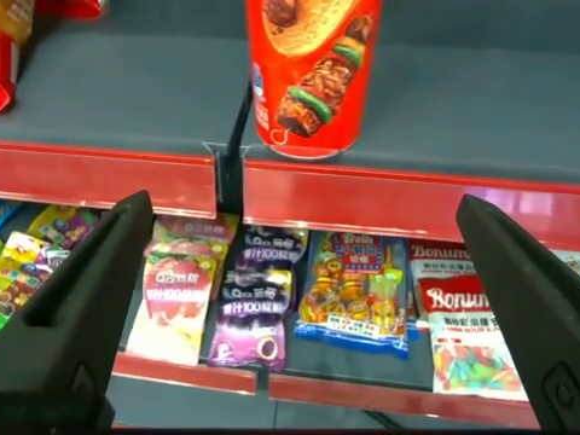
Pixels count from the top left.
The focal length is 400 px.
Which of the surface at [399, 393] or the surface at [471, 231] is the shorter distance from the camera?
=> That's the surface at [471, 231].
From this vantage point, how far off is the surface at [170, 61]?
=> 12.1 inches.
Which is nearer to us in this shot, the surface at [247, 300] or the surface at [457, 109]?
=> Looks like the surface at [457, 109].
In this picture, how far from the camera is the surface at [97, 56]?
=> 12.3 inches.
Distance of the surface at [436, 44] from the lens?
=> The camera is 12.7 inches from the surface at [436, 44].
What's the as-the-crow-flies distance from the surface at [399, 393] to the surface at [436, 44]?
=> Approximately 17.5 inches.
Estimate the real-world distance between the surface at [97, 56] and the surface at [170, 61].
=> approx 2.4 inches
